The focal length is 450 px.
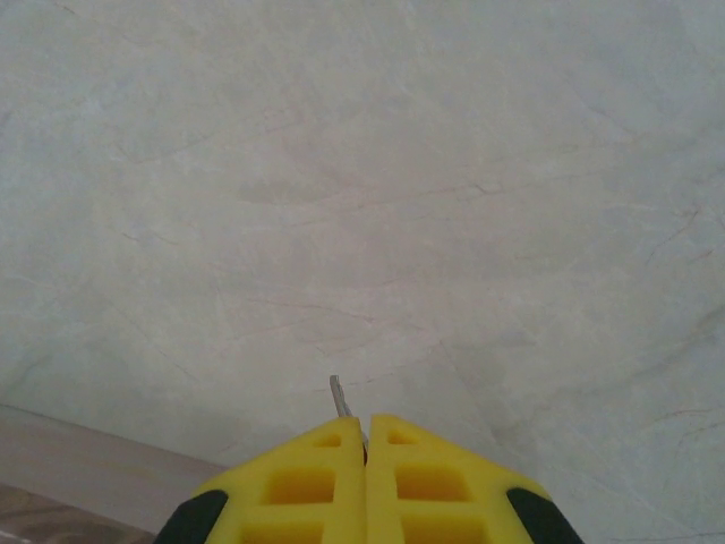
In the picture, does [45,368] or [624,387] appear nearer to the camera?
[624,387]

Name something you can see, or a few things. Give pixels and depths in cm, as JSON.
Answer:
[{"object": "key", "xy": [338, 397], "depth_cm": 17.1}]

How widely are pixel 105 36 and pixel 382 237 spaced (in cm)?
19.6

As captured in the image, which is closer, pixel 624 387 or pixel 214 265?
pixel 624 387

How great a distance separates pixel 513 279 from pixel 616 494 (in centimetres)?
7.9

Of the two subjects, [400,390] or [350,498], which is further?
[400,390]

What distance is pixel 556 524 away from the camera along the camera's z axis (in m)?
0.056

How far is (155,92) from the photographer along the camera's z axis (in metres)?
0.225

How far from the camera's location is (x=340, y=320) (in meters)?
0.179

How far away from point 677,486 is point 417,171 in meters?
0.143

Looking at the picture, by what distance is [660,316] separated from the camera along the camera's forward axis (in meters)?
0.154

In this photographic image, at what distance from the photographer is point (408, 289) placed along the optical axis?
175mm

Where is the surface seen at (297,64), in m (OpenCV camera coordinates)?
(-0.028, -0.099, 0.210)

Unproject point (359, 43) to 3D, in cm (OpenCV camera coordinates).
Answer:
(0.1, -10.6, 20.5)

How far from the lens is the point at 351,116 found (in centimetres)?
19.7

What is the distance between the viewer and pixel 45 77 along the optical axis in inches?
9.64

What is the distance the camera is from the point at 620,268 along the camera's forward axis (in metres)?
0.160

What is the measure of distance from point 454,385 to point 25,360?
0.648ft
